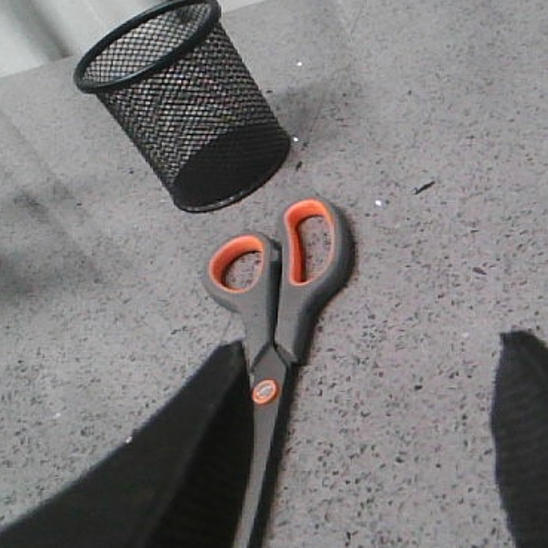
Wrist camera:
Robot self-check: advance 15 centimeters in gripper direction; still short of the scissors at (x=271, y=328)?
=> yes
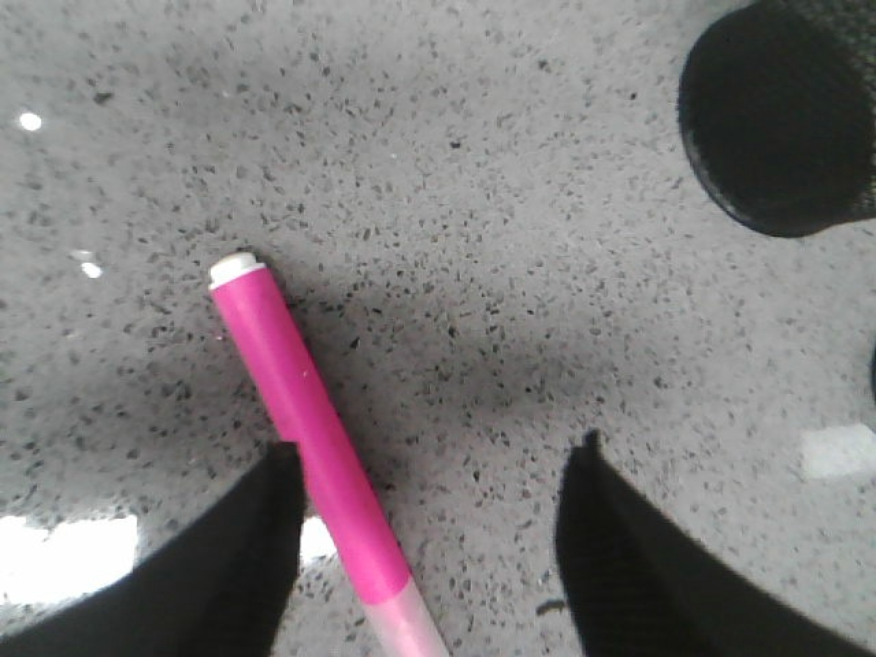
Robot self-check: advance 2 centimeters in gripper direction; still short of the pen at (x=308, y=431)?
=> yes
